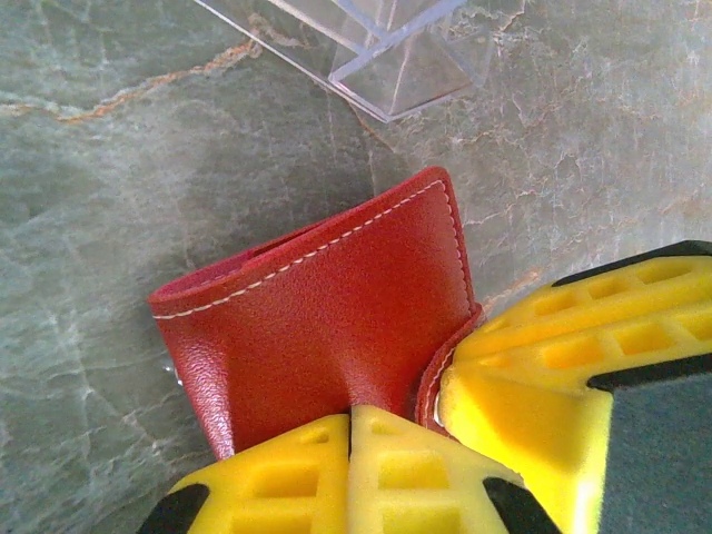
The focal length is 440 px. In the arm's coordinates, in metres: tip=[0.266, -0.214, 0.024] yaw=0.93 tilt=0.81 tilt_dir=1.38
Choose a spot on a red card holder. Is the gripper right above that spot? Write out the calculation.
Red card holder: pixel (327, 319)
Spot straight below the gripper: (311, 406)
Error right in the image ≈ -0.006 m, after correcting for the viewing angle (in raw pixels, the point is right of the landing spot)
Error up in the image ≈ 0.024 m
Image right, in the arm's axes = (cos(yaw), sin(yaw)) = (cos(0.93), sin(0.93)) = (0.598, 0.802)
Image up, in the arm's axes = (-sin(yaw), cos(yaw)) = (-0.802, 0.598)
Move = error right × image right + error up × image up = -0.006 × (0.598, 0.802) + 0.024 × (-0.802, 0.598) = (-0.023, 0.010) m
New position = tip + move = (0.266, -0.214) + (-0.023, 0.010) = (0.243, -0.204) m
Length of the move = √((-0.023)² + 0.010²) = 0.025 m
Lined up (within 0.02 m)? 0.025 ≥ 0.02, so no
